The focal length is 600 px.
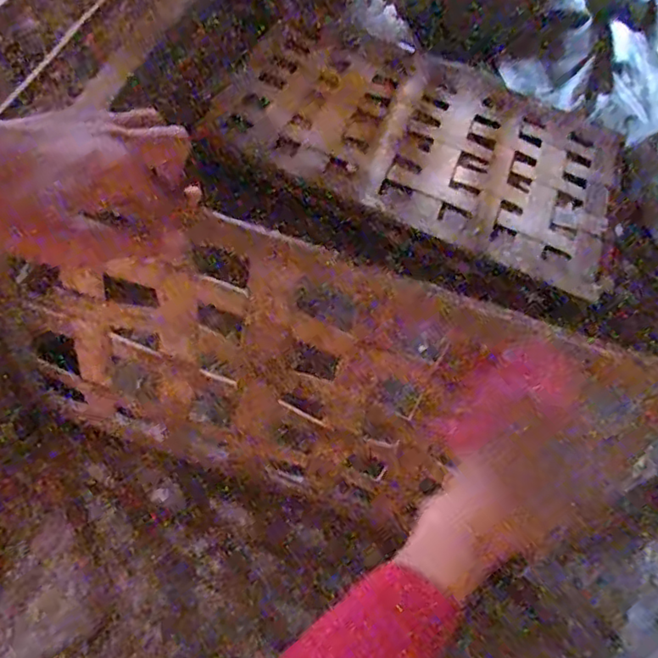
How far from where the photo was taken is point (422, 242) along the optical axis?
25.67 inches

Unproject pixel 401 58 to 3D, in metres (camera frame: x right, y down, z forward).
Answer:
(0.095, -0.357, 0.792)

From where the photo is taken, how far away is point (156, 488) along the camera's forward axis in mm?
537

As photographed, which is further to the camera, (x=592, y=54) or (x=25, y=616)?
(x=592, y=54)

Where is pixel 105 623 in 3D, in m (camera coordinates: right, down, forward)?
(-0.185, 0.244, 0.498)

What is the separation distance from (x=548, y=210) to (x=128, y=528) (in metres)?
0.566

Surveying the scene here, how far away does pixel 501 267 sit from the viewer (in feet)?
2.144

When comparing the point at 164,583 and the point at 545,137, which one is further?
the point at 545,137

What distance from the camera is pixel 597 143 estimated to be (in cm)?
79.4

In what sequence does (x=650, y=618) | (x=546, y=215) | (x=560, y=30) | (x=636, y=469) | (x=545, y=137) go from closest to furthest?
(x=650, y=618)
(x=636, y=469)
(x=546, y=215)
(x=545, y=137)
(x=560, y=30)

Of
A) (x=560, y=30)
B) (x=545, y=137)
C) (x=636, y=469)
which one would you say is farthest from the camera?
(x=560, y=30)

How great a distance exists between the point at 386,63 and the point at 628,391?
1.639ft

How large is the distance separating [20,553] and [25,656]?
3.13 inches

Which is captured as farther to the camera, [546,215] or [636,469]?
[546,215]

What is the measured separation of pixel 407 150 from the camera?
71.0cm

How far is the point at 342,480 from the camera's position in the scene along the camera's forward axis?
546 millimetres

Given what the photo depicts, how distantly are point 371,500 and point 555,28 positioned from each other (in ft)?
2.585

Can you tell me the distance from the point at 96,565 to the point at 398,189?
0.485 m

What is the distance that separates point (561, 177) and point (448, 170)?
5.87 inches

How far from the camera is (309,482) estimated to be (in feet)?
1.793

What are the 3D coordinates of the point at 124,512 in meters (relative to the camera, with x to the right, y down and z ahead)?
(-0.181, 0.162, 0.530)

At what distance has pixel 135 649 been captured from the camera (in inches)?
19.44

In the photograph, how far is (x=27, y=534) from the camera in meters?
0.513
